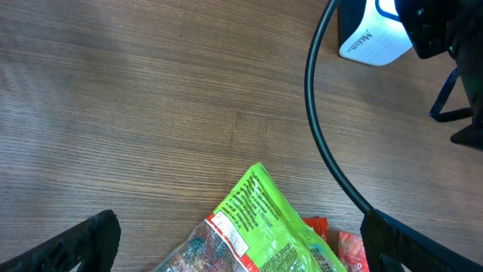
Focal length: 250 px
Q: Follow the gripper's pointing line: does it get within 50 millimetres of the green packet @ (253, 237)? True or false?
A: False
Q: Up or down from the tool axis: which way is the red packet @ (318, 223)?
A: down
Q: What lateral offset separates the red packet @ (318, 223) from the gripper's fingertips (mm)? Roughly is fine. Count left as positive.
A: -85
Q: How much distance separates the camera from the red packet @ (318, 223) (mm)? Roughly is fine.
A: 271
